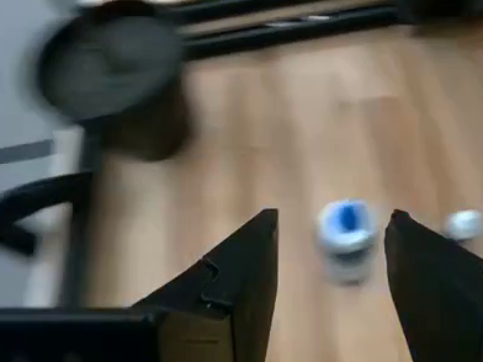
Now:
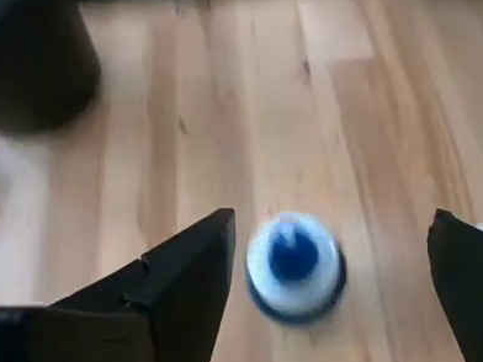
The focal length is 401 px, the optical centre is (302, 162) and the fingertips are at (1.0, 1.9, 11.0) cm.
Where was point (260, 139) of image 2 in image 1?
[312, 157]
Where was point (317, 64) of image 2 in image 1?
[350, 103]
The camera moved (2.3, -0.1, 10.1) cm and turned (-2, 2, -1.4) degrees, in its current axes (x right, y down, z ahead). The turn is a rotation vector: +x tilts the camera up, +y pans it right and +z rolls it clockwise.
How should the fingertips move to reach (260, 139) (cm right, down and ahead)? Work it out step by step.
Same point in image 1: (312, 157)
Lens distortion: small
Corrected for the turn = (312, 157) rotated by (2, -2, 1.4) degrees = (298, 143)
Shift in x = 298 − 260 = 38 px
Pixels from centre = 298 − 302 = -4 px
Depth = (focal length × move right − pixels from centre × move ahead) / shift = (401 × 2.3 − (-4) × 10.1) / 38 = (922.3 − (-40.4)) / 38 = 962.7 / 38 = 25.3 cm
Right of the camera = (x − centre x) × depth / focal length = (260 − 302) × 25.3 / 401 = -2.6 cm
Down from the camera = (y − centre y) × depth / focal length = (139 − 162) × 25.3 / 401 = -1.5 cm
Offset = (right, down, depth) − fingertips = (-2.6, -1.5, 25.3) − (1.0, 1.9, 11.0) = (-3.6, -3.4, 14.3) cm
If I closed now, would that point be between the fingertips? no
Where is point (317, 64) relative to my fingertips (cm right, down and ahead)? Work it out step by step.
Same point in image 1: (350, 103)
Lens distortion: small
Corrected for the turn = (350, 103) rotated by (2, -2, 1.4) degrees = (338, 90)
Shift in y = 90 − 64 = 26 px
Pixels from centre = 90 − 162 = -72 px
Depth = (focal length × move down − pixels from centre × move ahead) / shift = (401 × (-0.1) − (-72) × 10.1) / 26 = (-40.1 − (-727.2)) / 26 = 687.1 / 26 = 26.4 cm
Right of the camera = (x − centre x) × depth / focal length = (317 − 302) × 26.4 / 401 = 1.0 cm
Down from the camera = (y − centre y) × depth / focal length = (64 − 162) × 26.4 / 401 = -6.5 cm
Offset = (right, down, depth) − fingertips = (1.0, -6.5, 26.4) − (1.0, 1.9, 11.0) = (0.0, -8.4, 15.4) cm
If I closed now, would that point be between the fingertips? no
